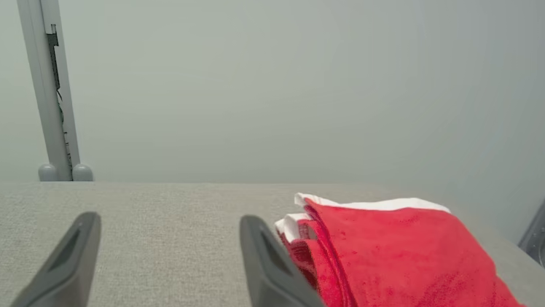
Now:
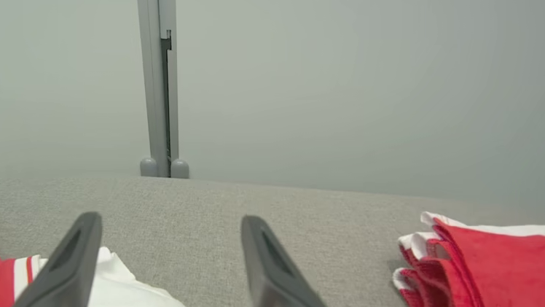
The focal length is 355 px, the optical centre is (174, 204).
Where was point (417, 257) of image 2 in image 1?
[289, 240]
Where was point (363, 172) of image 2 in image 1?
[265, 166]
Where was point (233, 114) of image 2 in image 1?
[132, 113]
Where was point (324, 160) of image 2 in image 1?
[227, 156]
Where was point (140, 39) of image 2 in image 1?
[23, 34]
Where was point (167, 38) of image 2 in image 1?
[52, 33]
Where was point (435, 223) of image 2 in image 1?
[306, 203]
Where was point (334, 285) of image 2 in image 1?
[211, 280]
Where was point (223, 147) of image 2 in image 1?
[125, 148]
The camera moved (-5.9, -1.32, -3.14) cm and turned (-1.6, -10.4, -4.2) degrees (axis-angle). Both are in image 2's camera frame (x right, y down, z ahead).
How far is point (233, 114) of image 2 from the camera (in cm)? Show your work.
Match in image 1: (132, 113)
Lens distortion: small
Without the rotation = (132, 113) rotated by (1.6, 10.4, 4.2) degrees = (204, 102)
Disparity in x = 204 − 233 = -29 px
Pixels from centre = 204 − 174 = 30 px
Depth = (focal length × move right − pixels from centre × move ahead) ÷ disparity = (355 × (-5.9) − 30 × (-3.14)) ÷ (-29) = (-2094.5 − (-94.2)) ÷ (-29) = -2000.3 ÷ (-29) = 69.0 cm
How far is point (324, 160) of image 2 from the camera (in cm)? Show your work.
Match in image 1: (227, 156)
Lens distortion: small
Without the rotation = (227, 156) rotated by (1.6, 10.4, 4.2) degrees = (300, 150)
Disparity in x = 300 − 324 = -24 px
Pixels from centre = 300 − 174 = 126 px
Depth = (focal length × move right − pixels from centre × move ahead) ÷ disparity = (355 × (-5.9) − 126 × (-3.14)) ÷ (-24) = (-2094.5 − (-395.64)) ÷ (-24) = -1698.86 ÷ (-24) = 70.8 cm
